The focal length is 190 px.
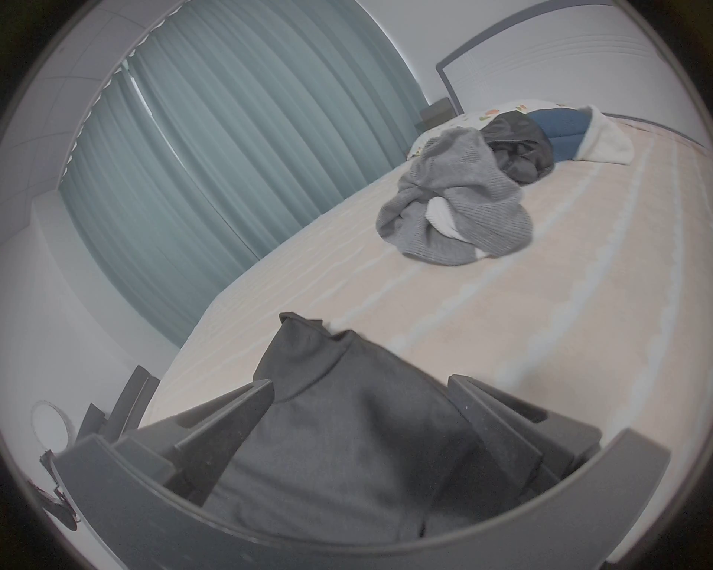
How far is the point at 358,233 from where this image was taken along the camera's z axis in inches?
16.37

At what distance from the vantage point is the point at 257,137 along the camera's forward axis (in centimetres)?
96.7

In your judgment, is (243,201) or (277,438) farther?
(243,201)

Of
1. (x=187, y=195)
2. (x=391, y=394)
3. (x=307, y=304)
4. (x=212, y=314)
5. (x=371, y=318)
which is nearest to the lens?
(x=391, y=394)

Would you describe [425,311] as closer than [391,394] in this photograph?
No

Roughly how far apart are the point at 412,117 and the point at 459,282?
1562 millimetres

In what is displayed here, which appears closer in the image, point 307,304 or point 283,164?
point 307,304

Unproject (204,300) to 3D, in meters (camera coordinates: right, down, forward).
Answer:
(-1.375, 0.129, 1.459)

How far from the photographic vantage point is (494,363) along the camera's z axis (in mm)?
103

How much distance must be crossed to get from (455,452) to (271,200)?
1.453 metres

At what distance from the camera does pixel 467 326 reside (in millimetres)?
134

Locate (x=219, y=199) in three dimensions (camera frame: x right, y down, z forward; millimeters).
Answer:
(-967, -612, 1107)

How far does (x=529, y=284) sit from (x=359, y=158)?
1.340 meters

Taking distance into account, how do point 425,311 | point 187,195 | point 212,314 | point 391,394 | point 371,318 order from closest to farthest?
point 391,394
point 425,311
point 371,318
point 212,314
point 187,195

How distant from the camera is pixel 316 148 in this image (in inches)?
42.37

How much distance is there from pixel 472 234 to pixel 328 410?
20.1 centimetres

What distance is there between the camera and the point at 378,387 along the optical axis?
0.127 meters

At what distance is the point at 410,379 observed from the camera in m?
0.121

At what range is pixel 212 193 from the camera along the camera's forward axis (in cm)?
107.4

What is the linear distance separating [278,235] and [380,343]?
4.468ft

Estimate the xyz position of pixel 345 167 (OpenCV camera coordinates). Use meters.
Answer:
(-0.069, -0.792, 1.167)

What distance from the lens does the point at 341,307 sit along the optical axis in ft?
0.795

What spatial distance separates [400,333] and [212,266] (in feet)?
5.533
